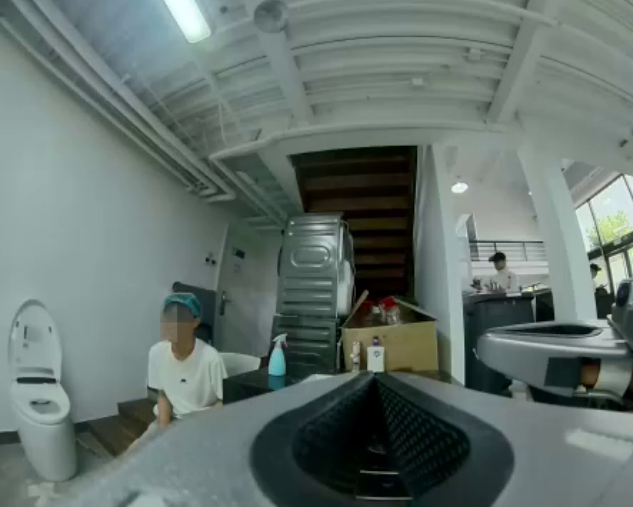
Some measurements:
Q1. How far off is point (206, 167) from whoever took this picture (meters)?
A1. Around 2.16 m.

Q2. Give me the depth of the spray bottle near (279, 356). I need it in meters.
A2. Around 1.01 m.

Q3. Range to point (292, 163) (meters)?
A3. Around 2.20 m.

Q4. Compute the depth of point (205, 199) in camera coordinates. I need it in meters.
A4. Around 2.74 m.

